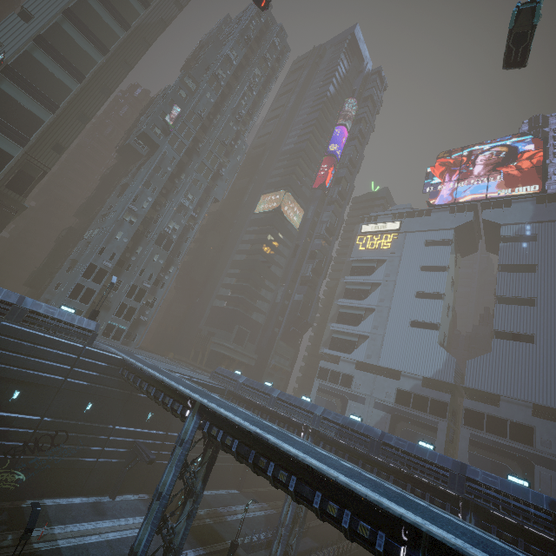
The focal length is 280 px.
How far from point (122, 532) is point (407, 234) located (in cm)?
6492

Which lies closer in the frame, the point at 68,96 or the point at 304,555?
the point at 304,555

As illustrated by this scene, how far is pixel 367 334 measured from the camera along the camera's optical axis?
5631 cm

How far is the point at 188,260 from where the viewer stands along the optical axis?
222ft

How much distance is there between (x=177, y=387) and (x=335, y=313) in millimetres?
51546

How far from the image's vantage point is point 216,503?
107 ft

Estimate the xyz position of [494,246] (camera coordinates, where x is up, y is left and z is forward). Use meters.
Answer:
(6.67, -45.56, 58.44)

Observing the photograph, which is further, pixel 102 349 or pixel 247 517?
pixel 247 517

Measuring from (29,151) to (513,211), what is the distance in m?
77.2

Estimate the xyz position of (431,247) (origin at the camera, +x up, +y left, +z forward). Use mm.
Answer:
(6365, -31646, 57375)

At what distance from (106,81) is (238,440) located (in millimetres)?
52897

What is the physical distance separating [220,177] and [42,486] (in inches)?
1905

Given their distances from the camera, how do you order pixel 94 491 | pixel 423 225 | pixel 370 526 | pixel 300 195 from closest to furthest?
pixel 370 526 < pixel 94 491 < pixel 423 225 < pixel 300 195

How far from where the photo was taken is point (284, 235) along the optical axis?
6775cm

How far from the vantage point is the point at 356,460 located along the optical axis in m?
24.8

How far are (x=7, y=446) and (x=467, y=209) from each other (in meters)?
75.5

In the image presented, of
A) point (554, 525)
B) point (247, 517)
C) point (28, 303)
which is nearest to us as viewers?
point (554, 525)

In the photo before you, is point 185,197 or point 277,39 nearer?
point 185,197

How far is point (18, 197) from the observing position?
116 ft

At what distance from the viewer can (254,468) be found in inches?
563

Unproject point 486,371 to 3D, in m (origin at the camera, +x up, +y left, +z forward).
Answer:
(-14.28, -31.81, 42.50)

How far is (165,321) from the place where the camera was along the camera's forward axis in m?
62.5

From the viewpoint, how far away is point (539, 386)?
3838 centimetres
